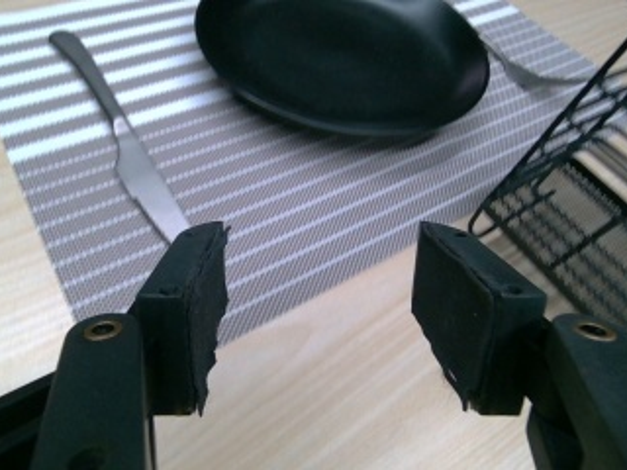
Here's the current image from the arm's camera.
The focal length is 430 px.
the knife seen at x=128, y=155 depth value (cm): 24.5
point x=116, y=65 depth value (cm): 28.7
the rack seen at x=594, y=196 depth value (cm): 24.0
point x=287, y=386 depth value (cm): 19.1
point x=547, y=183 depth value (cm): 29.3
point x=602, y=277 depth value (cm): 24.6
